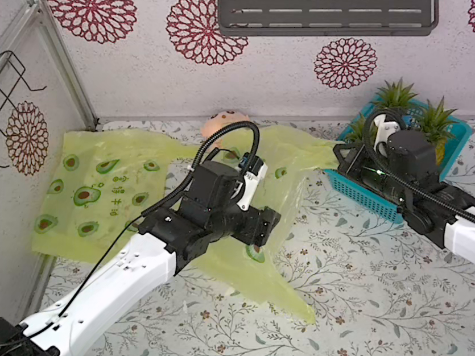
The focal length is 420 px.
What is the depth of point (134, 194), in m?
1.067
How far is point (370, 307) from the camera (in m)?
0.891
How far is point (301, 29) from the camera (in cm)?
95.1
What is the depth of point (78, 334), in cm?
43.9
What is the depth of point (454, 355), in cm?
83.2
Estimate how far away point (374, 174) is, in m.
0.698
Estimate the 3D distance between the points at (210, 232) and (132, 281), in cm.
13.9
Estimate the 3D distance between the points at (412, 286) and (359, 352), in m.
0.189
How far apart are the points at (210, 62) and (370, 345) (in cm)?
78.7
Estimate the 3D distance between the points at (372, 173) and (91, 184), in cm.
74.2
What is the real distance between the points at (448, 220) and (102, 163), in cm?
89.1
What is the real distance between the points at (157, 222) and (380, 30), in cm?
66.4
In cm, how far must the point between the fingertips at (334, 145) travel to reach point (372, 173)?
13.3
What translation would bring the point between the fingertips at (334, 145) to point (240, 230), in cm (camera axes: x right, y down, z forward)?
-17.2, 14.6, -10.0
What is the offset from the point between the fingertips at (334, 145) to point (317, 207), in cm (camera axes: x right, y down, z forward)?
-0.8, 14.5, 23.7
